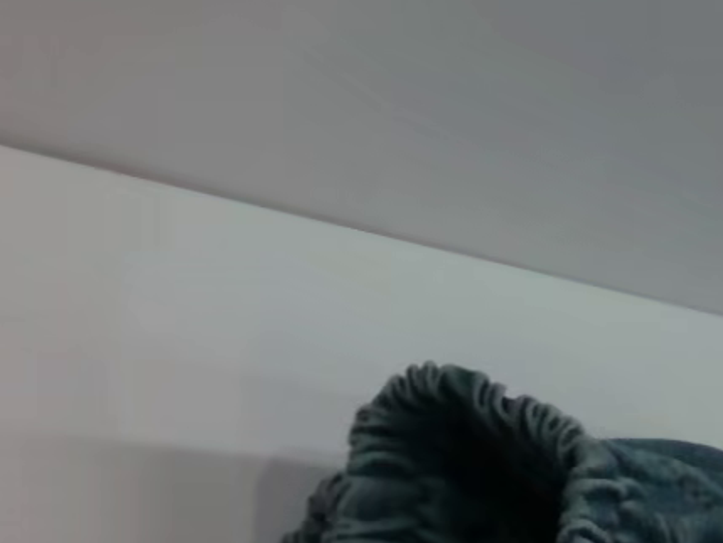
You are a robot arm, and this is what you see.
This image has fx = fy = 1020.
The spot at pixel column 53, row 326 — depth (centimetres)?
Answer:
27.9 centimeters
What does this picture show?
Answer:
A piece of dark blue-green cloth with a gathered, elastic-looking opening lies in front of plain pale surfaces.
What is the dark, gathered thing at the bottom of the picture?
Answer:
Bunched fabric with a ruffled edge
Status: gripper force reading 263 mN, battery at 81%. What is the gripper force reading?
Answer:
263 mN
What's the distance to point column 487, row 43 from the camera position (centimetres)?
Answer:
31.1 centimeters
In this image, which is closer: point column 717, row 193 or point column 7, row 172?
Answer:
point column 7, row 172
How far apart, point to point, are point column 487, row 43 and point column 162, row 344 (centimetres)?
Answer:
13.2 centimeters
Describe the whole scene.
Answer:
Dark, blue-green fabric with a scrunched edge around a shadowy opening sits at the bottom, towards the right. Behind it is a smooth whitish surface, and a slanted line separates that from a plain grey area above. The image is a little blurry and nothing else stands out.
